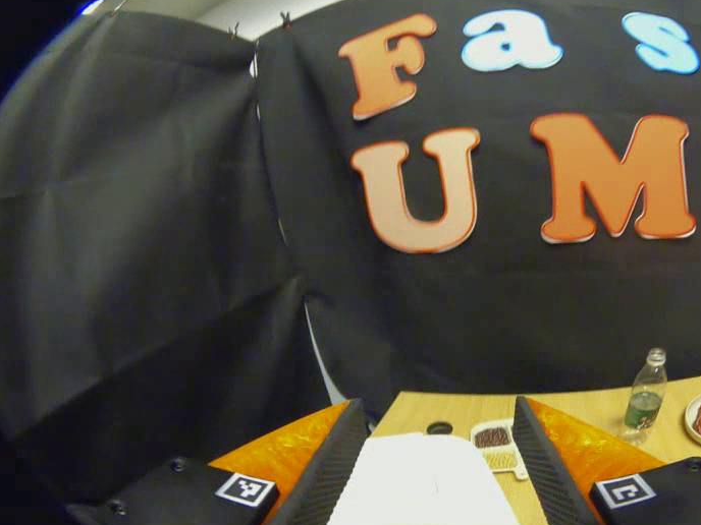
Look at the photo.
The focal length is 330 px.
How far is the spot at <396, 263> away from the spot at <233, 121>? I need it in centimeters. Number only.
66.1
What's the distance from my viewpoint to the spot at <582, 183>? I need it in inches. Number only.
20.6
